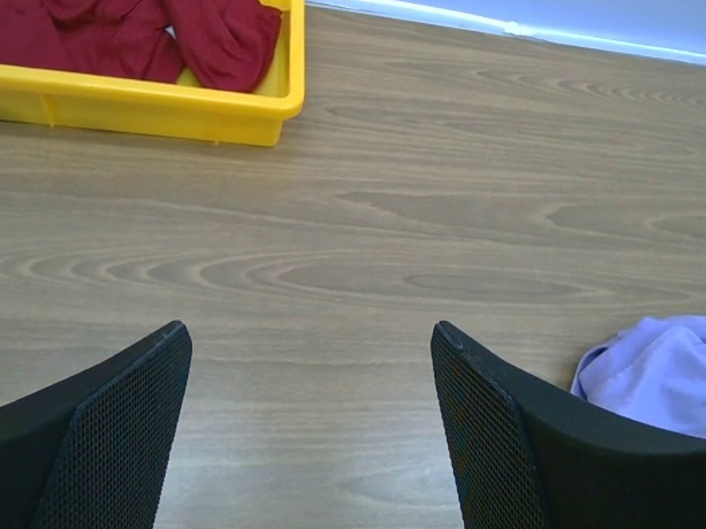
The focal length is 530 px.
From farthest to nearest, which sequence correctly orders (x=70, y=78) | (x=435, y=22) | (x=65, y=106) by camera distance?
(x=435, y=22), (x=65, y=106), (x=70, y=78)

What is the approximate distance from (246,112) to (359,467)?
26.0 cm

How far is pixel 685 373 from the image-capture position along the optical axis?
0.36 m

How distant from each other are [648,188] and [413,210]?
25.0 centimetres

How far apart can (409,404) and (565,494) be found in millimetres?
303

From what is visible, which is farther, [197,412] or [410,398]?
[410,398]

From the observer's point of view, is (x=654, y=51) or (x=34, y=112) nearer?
(x=34, y=112)

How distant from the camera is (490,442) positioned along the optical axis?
10.0cm

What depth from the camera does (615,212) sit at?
493mm

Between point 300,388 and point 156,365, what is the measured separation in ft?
0.79

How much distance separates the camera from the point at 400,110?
1.618ft

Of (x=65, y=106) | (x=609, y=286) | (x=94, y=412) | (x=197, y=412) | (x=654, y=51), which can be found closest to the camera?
(x=94, y=412)

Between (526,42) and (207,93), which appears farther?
(526,42)

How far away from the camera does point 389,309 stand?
1.294 ft

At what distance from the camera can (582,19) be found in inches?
23.88

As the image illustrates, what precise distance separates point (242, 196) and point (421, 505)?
0.26m

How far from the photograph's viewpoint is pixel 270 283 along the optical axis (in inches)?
15.08

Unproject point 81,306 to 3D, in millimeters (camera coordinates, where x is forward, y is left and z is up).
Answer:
(344, 182, -28)

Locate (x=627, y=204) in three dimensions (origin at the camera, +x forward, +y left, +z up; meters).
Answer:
(0.502, -0.257, 0.056)

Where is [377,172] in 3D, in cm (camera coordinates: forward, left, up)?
(45.3, -2.0, 7.9)

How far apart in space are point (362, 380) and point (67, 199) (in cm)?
25.2

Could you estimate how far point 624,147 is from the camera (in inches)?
21.28

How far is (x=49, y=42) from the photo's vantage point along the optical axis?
1.353 ft
